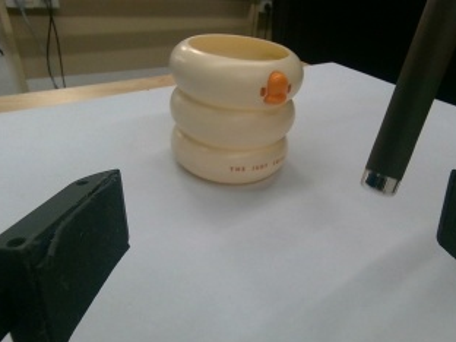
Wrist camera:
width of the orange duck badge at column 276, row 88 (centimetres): 1.7
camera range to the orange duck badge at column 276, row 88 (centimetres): 21.0
